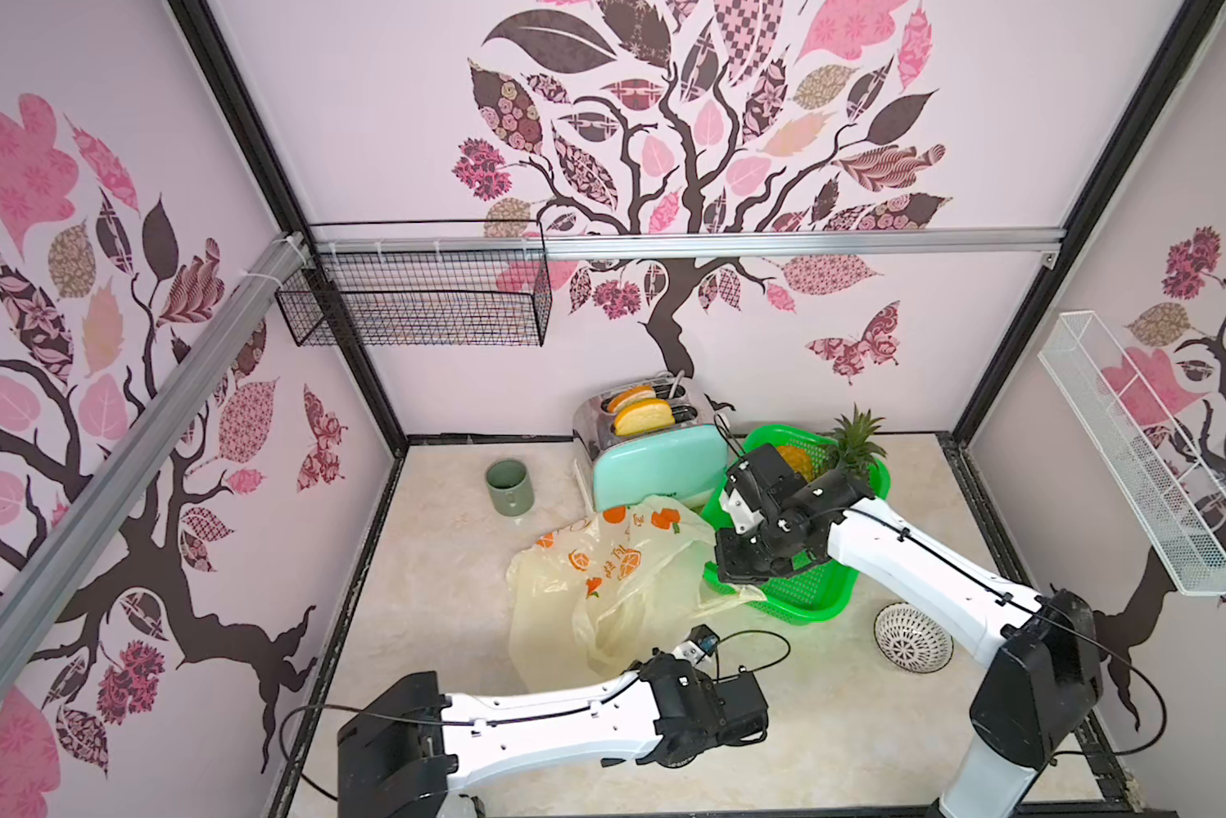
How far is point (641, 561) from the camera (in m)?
0.91
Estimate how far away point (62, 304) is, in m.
0.56
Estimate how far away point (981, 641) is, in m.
0.48
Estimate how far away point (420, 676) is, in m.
0.45
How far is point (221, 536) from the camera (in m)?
0.78
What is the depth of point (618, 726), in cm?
49.3
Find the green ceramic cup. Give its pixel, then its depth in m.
(508, 481), 1.080 m
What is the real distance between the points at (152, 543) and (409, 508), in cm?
46.8
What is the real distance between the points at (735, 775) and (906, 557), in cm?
45.3
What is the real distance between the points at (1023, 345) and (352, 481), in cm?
123.7
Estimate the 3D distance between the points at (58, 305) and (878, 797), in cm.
107.8
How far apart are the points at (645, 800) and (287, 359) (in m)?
0.80
